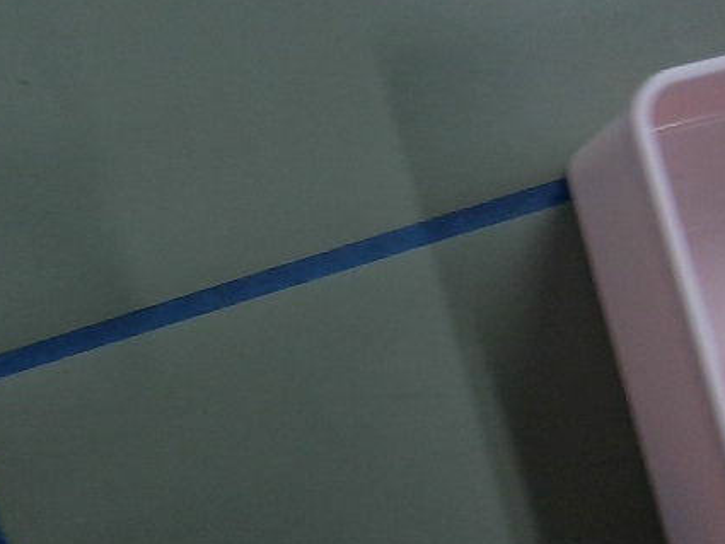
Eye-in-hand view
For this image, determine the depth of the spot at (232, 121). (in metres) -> The depth is 0.336m.
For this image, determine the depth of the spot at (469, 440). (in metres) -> The depth is 0.342m.
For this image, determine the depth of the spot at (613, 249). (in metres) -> The depth is 0.306m.
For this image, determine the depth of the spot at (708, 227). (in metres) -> The depth is 0.344m.
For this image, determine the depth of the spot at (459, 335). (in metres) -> The depth is 0.341m.
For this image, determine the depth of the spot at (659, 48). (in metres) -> The depth is 0.345m.
